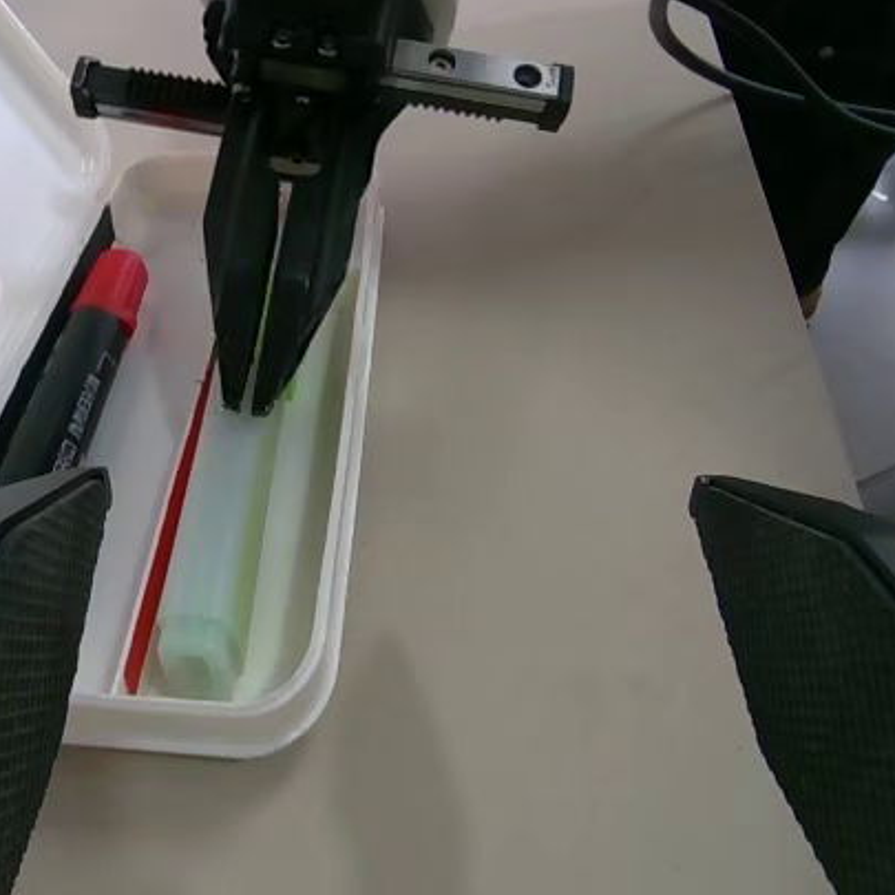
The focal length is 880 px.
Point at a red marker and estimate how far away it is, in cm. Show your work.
Pixel: (62, 414)
Opposite edges: (49, 362), (109, 390)
Apparent size = sqrt((109 - 49)^2 + (390 - 362)^2) = 66 px
True size ≈ 1.8 cm
Depth = focal length * true size / apparent size = 880 * 1.8 / 66 = 24.0 cm
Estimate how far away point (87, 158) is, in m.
0.310
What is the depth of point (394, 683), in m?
0.181
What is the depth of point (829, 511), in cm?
8.2
